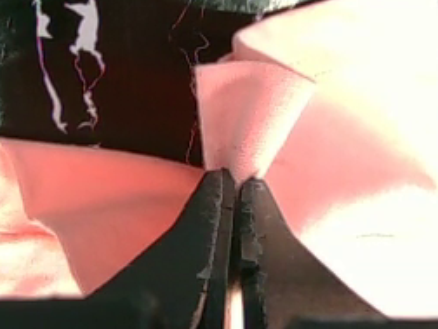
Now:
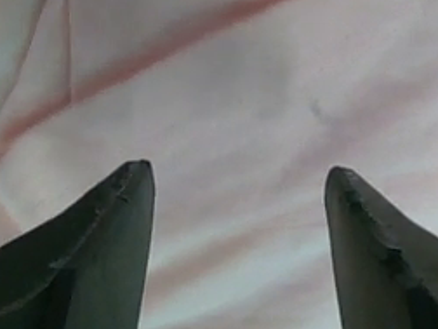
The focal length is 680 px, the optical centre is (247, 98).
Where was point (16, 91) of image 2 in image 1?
out of view
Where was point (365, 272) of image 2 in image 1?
on the gripper
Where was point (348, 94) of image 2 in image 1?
out of view
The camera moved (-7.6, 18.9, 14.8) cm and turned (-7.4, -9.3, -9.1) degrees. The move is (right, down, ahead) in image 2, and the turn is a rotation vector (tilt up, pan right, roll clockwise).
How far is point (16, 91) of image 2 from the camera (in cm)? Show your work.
Match in image 1: out of view, so can't triangulate
Estimated depth ≈ 16.7 cm
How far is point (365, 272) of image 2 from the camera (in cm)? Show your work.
Match in image 1: it moves with the camera, so can't triangulate
Estimated depth ≈ 10.7 cm
